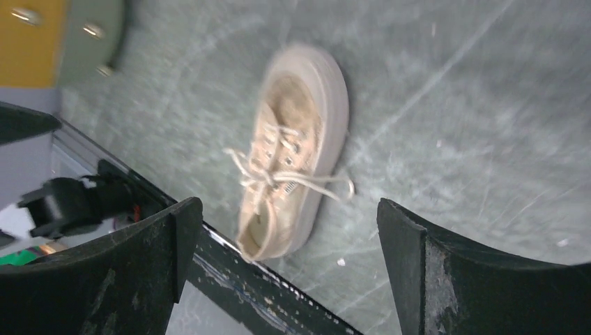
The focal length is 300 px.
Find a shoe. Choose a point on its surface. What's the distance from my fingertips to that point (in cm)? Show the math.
Where the fingertips would meet: pixel (289, 204), depth ≈ 14.9 cm
Shoe: pixel (286, 167), depth ≈ 32.8 cm
Forward = object depth - fingertip depth = 32.8 - 14.9 = 17.9 cm
Right of the fingertips ≈ -1.0 cm
Down from the fingertips ≈ -1.7 cm
Total distance = √(forward² + right² + down²) = √(17.9² + (-1.0)² + (-1.7)²) = 18.0 cm
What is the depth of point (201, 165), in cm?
46.7
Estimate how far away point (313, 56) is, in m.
0.303
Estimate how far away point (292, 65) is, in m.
0.306
